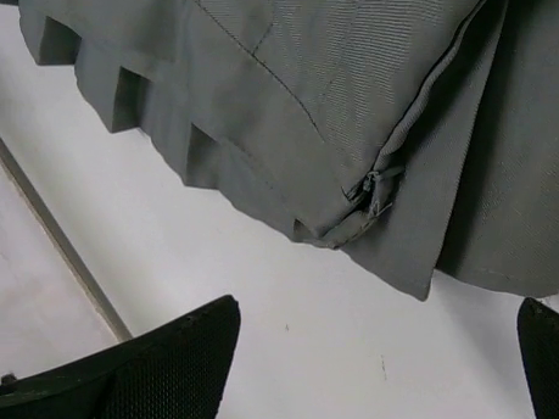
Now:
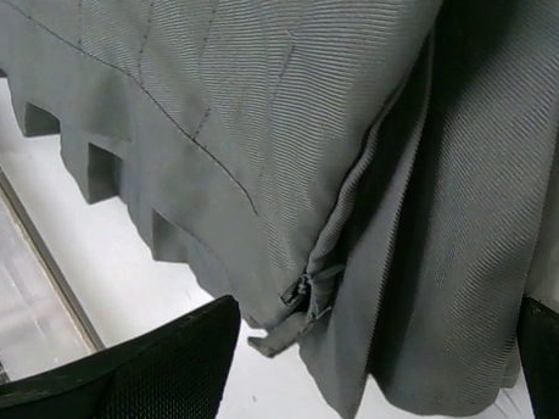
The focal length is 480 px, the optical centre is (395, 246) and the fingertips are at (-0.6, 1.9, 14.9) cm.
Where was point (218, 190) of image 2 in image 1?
[274, 104]
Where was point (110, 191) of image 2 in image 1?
[131, 123]
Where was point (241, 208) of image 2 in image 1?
[298, 120]
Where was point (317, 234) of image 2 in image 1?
[391, 129]
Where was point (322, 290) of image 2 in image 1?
[384, 188]
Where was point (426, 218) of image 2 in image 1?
[497, 109]
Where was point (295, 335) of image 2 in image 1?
[356, 231]
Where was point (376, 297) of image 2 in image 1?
[456, 180]
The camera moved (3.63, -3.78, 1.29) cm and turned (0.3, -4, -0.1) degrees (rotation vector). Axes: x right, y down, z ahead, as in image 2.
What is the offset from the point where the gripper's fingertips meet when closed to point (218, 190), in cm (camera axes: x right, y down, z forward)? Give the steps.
Same point in image 1: (274, 104)
Lens distortion: small
With the camera's turn undone = (274, 104) rotated by (-0.3, 4, 0.1) degrees = (309, 109)
Parallax in x = 309 − 218 = 91 px
Pixels from centre = 309 − 395 = -86 px
Depth = (focal length × move right − pixels from centre × move ahead) / parallax = (480 × 3.63 − (-86) × 1.29) / 91 = (1742.4 − (-110.94)) / 91 = 1853.34 / 91 = 20.4 cm
Right of the camera = (x − centre x) × depth / focal length = (218 − 395) × 20.4 / 480 = -7.5 cm
Down from the camera = (y − centre y) × depth / focal length = (190 − 246) × 20.4 / 480 = -2.4 cm
Offset = (right, down, depth) − fingertips = (-7.5, -2.4, 20.4) − (-0.6, 1.9, 14.9) = (-6.9, -4.3, 5.5) cm
If I closed now, would that point be between the fingertips? no
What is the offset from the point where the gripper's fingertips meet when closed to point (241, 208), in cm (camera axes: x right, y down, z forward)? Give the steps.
Same point in image 1: (298, 120)
Lens distortion: small
With the camera's turn undone = (298, 120) rotated by (-0.3, 4, 0.1) degrees = (333, 124)
Parallax in x = 333 − 241 = 92 px
Pixels from centre = 333 − 395 = -62 px
Depth = (focal length × move right − pixels from centre × move ahead) / parallax = (480 × 3.63 − (-62) × 1.29) / 92 = (1742.4 − (-79.98)) / 92 = 1822.38 / 92 = 19.8 cm
Right of the camera = (x − centre x) × depth / focal length = (241 − 395) × 19.8 / 480 = -6.4 cm
Down from the camera = (y − centre y) × depth / focal length = (208 − 246) × 19.8 / 480 = -1.6 cm
Offset = (right, down, depth) − fingertips = (-6.4, -1.6, 19.8) − (-0.6, 1.9, 14.9) = (-5.8, -3.5, 4.9) cm
If I closed now, would that point be between the fingertips? no
